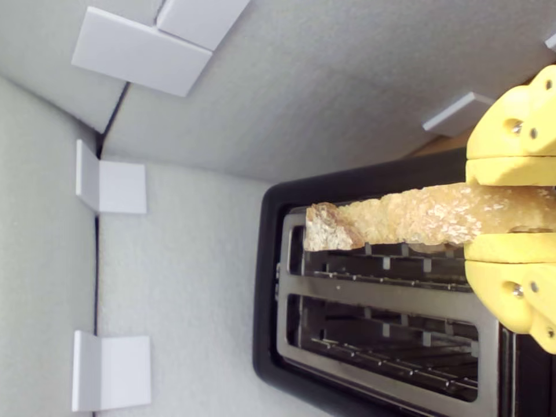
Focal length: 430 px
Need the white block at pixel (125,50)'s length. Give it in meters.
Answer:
Best guess, 0.118 meters.
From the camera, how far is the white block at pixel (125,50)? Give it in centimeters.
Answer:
41.2 centimeters from the camera.
